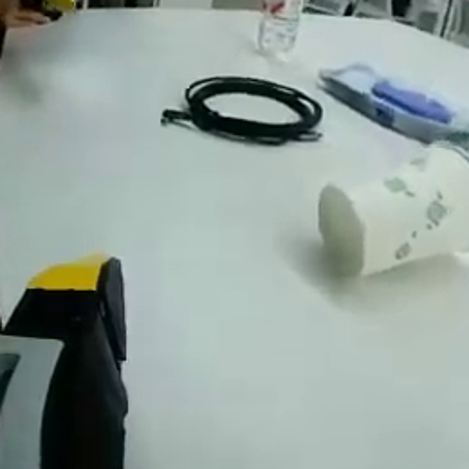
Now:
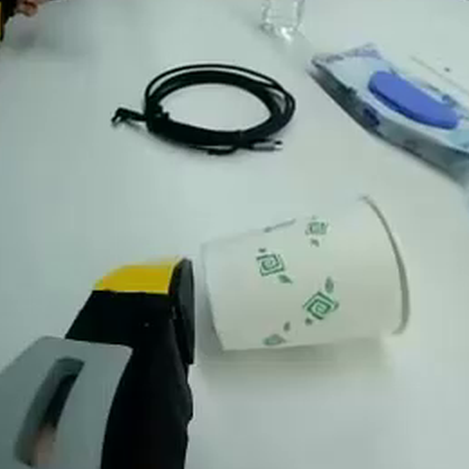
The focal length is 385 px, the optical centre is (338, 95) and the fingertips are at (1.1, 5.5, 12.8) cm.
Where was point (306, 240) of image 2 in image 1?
[416, 169]
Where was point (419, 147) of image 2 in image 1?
[430, 133]
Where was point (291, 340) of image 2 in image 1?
[413, 247]
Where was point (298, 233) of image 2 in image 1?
[406, 165]
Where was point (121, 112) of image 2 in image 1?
[168, 113]
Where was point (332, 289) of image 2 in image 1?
[443, 198]
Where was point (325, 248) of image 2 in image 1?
[431, 170]
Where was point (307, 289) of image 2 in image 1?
[426, 200]
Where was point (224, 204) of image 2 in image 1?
[295, 179]
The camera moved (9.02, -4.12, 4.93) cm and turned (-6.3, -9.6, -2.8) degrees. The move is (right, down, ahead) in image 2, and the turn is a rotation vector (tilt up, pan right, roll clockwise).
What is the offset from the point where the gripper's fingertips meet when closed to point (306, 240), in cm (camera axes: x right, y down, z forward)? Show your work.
Same point in image 1: (416, 169)
Lens distortion: small
Without the rotation = (416, 169) rotated by (6.3, 9.6, 2.8) degrees = (481, 134)
Disparity in x = 481 - 306 = 175 px
Pixels from centre = 481 - 338 = 143 px
Depth = (focal length * move right - pixels from centre * move ahead) / disparity = (385 * 9.02 - 143 * 4.93) / 175 = (3472.7 - 704.99) / 175 = 2767.71 / 175 = 15.8 cm
Right of the camera ≈ -1.4 cm
Down from the camera ≈ 6.3 cm
Offset = (right, down, depth) - fingertips = (-1.4, 6.3, 15.8) - (1.1, 5.5, 12.8) = (-2.5, 0.8, 3.0) cm
Between the fingers? no
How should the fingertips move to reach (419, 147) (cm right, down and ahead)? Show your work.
Same point in image 1: (430, 133)
Lens distortion: small
Without the rotation = (430, 133) rotated by (6.3, 9.6, 2.8) degrees = (500, 98)
Disparity in x = 500 - 419 = 81 px
Pixels from centre = 500 - 338 = 162 px
Depth = (focal length * move right - pixels from centre * move ahead) / disparity = (385 * 9.02 - 162 * 4.93) / 81 = (3472.7 - 798.66) / 81 = 2674.04 / 81 = 33.0 cm
Right of the camera = (x - centre x) * depth / focal length = (419 - 338) * 33.0 / 385 = 6.9 cm
Down from the camera = (y - centre y) * depth / focal length = (147 - 95) * 33.0 / 385 = 4.5 cm
Offset = (right, down, depth) - fingertips = (6.9, 4.5, 33.0) - (1.1, 5.5, 12.8) = (5.8, -1.0, 20.2) cm
Between the fingers? no
